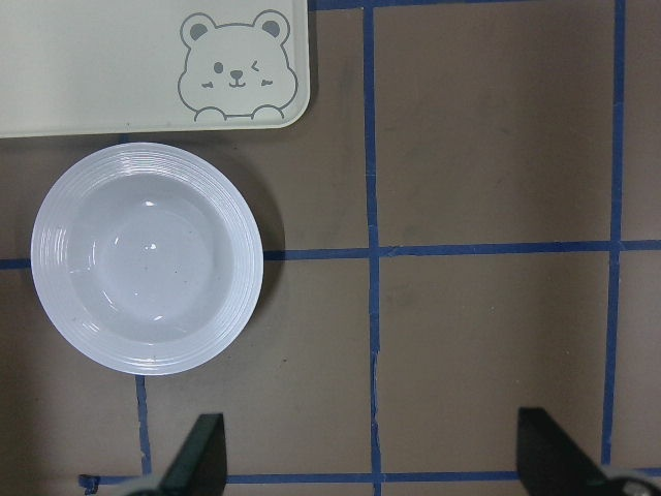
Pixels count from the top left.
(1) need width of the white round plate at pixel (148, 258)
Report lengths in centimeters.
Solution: Around 22.1 centimeters across.
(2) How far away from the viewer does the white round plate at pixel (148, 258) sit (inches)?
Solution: The depth is 18.9 inches.
